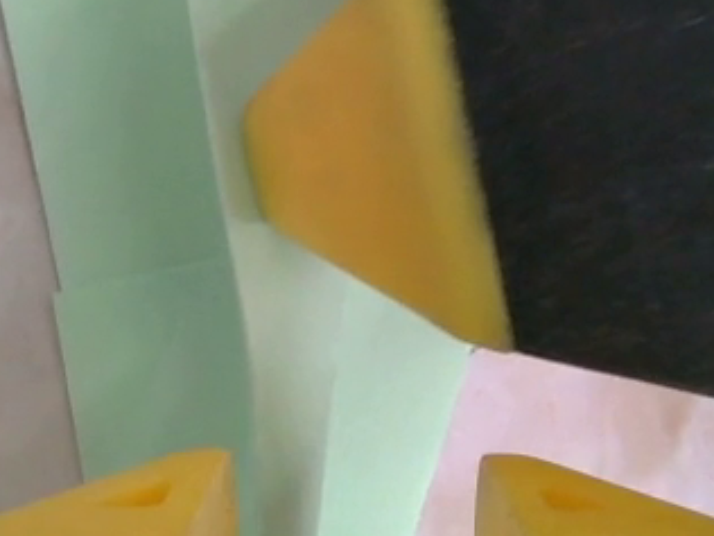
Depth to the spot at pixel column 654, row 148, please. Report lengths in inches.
2.5 inches from the camera.
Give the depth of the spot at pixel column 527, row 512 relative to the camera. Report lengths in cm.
Around 7.9 centimeters.
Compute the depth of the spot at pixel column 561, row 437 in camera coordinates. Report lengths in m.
The depth is 0.174 meters.
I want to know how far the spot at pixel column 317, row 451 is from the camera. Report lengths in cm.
Roughly 14.2 centimeters from the viewpoint.
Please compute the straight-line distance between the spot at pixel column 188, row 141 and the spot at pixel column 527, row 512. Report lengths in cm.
About 7.9 centimeters.
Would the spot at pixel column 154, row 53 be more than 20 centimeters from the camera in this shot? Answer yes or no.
no
